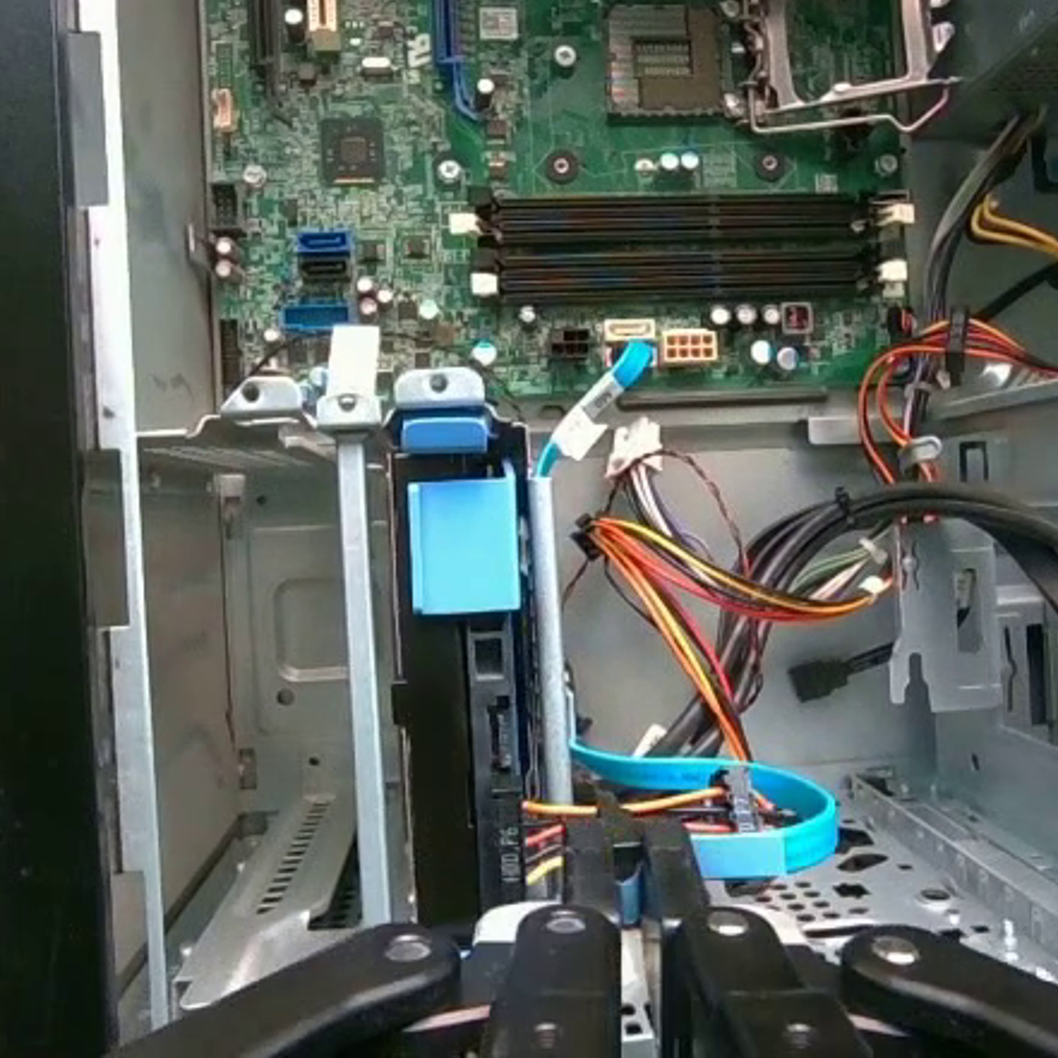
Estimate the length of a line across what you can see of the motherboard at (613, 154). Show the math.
Actual size ~ 24.4 cm
Endpoints: (212, 154), (900, 154)
Size in pixels = 900 - 212 = 688 px
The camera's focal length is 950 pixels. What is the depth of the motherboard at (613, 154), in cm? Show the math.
Depth = focal length * actual size / size in pixels = 950 * 24.4 / 688 = 33.7 cm
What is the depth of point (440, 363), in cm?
32.6
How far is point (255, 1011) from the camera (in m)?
0.088
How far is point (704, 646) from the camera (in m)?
0.278
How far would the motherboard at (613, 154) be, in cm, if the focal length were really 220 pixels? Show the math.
Depth = focal length * actual size / size in pixels = 220 * 24.4 / 688 = 7.8 cm
